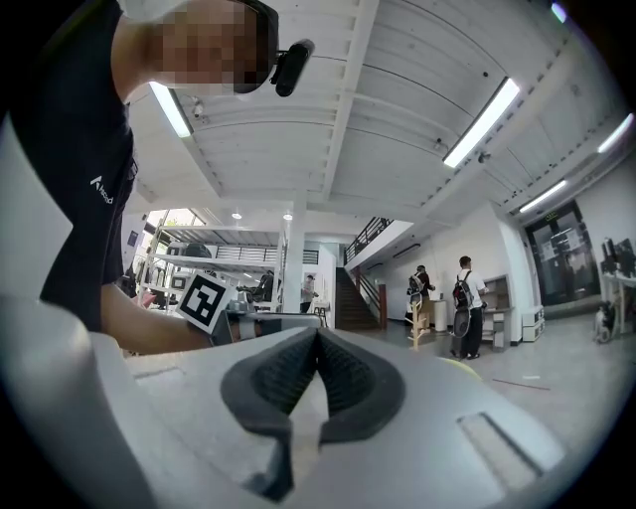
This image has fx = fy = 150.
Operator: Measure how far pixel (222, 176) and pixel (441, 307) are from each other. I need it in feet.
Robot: 17.9
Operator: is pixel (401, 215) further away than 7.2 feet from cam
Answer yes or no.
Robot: yes
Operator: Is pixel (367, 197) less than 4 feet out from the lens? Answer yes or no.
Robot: no
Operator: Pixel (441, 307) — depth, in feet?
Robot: 9.7
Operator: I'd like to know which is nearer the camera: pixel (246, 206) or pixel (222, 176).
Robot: pixel (222, 176)
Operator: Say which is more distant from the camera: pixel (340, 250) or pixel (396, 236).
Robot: pixel (340, 250)
